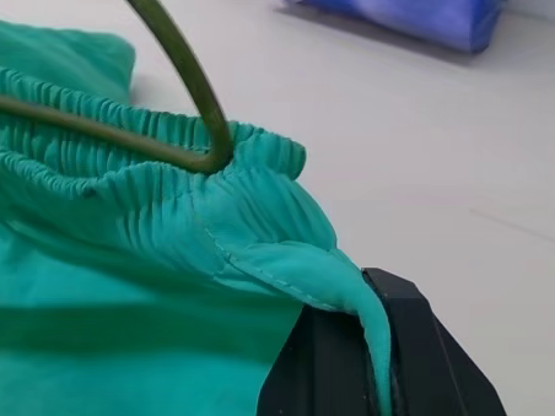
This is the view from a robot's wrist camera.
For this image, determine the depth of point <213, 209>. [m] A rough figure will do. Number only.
0.08
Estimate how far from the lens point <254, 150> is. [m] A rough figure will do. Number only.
0.09
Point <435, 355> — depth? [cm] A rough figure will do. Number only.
6
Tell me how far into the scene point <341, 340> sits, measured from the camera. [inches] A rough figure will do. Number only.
3
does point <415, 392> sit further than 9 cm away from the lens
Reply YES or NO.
NO.
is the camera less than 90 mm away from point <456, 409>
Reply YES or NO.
YES.
